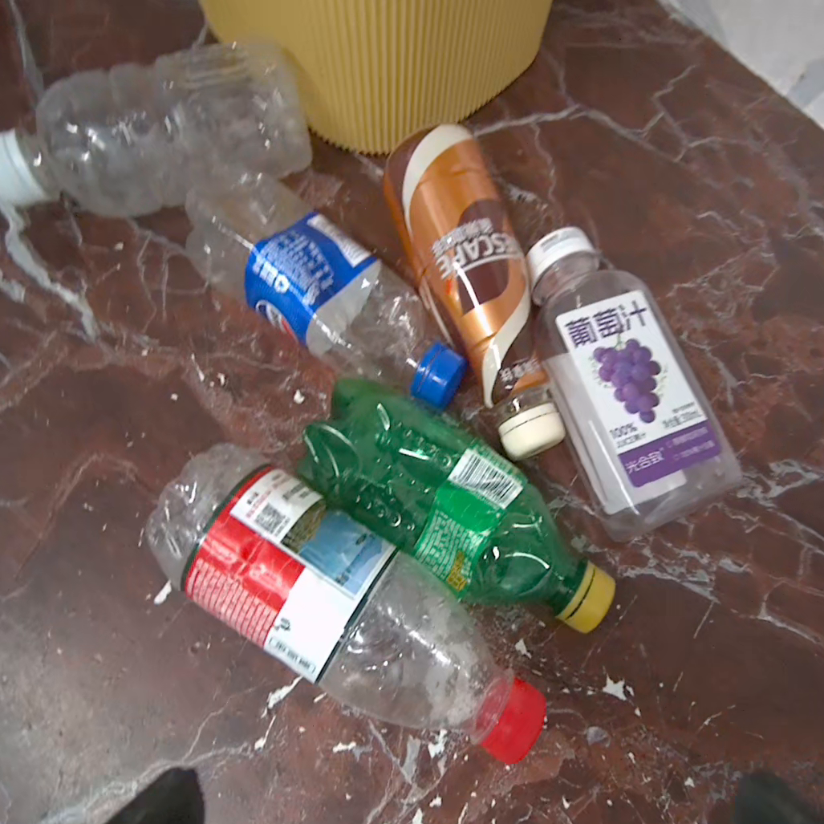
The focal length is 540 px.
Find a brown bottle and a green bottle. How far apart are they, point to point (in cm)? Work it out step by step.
Brown bottle: pixel (440, 188), depth ≈ 27.1 cm
Green bottle: pixel (396, 466), depth ≈ 24.8 cm
Difference across the image ≈ 13.2 cm
Depth difference = 27.1 − 24.8 = 2.3 cm
Straight-line distance = √(difference across the image² + depth difference²) = √(13.2² + 2.3²) = 13.4 cm
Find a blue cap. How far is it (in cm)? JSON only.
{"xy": [440, 372], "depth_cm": 27.5}
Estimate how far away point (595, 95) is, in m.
0.39
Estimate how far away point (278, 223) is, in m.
0.28
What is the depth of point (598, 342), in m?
0.28
